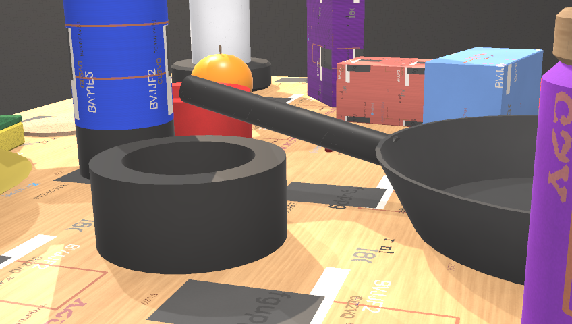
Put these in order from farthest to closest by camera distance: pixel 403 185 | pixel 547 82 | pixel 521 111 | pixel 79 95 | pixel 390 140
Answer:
pixel 521 111, pixel 79 95, pixel 390 140, pixel 403 185, pixel 547 82

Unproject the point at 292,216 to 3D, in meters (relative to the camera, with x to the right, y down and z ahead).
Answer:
(0.004, 0.034, 0.432)

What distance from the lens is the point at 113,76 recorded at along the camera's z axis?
0.491 meters

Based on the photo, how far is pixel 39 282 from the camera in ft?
1.120

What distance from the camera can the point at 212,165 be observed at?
0.429 meters

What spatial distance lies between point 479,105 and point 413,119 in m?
0.142

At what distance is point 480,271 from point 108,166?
0.204 m

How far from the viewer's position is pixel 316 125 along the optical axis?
1.525ft

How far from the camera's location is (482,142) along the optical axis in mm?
496

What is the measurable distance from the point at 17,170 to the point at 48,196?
0.028 meters

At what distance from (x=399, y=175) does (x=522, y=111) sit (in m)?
0.284

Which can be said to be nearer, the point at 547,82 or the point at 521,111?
the point at 547,82

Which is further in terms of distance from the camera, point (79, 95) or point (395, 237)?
point (79, 95)

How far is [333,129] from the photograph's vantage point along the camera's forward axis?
0.460 metres

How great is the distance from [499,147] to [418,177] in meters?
0.085

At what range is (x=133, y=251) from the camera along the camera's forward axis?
35.1 centimetres

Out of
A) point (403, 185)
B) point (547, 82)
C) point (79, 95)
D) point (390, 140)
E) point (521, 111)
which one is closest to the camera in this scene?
point (547, 82)

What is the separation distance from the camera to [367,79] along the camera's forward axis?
2.273 feet

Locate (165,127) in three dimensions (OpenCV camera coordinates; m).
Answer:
(-0.093, -0.027, 0.523)

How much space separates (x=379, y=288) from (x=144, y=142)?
18.0 cm

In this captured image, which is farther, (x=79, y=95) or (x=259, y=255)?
(x=79, y=95)

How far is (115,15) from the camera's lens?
480 mm

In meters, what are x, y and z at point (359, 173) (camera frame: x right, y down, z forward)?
(0.057, 0.009, 0.524)
